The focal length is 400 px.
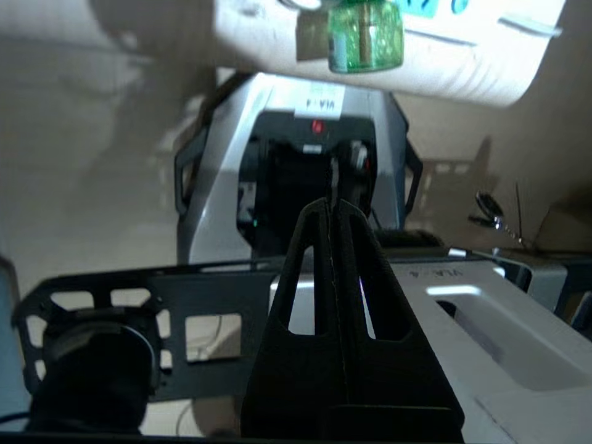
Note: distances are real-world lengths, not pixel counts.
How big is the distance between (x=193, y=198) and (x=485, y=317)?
0.701 meters

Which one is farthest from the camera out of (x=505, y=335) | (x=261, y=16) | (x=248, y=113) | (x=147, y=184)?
(x=147, y=184)

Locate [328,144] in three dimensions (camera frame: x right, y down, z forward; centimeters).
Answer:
(7.5, -17.7, 92.5)

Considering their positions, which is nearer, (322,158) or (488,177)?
(322,158)

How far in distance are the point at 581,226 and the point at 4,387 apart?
1741 mm

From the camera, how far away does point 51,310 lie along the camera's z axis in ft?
1.224

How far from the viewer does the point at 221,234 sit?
96.1cm

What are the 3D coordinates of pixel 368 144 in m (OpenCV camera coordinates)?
(0.170, -0.181, 0.946)

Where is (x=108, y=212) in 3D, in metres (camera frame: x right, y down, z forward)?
(-0.521, -0.026, 1.114)

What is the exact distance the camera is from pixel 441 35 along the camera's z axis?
322 mm

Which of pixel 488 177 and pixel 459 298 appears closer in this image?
pixel 459 298

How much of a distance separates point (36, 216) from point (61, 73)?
1.296 ft

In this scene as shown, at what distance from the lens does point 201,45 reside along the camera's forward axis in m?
0.296

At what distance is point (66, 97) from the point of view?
0.965 meters

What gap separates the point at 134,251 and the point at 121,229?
8.1cm

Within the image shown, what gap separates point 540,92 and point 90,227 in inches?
53.41

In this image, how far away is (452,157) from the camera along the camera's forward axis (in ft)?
3.994

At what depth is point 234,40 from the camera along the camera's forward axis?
0.297 m

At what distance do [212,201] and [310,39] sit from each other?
0.655 meters

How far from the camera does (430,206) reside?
1.280m

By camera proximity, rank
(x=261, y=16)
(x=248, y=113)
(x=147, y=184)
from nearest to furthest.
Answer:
(x=261, y=16)
(x=248, y=113)
(x=147, y=184)

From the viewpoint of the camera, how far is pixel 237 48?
300 millimetres

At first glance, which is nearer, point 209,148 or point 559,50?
point 209,148
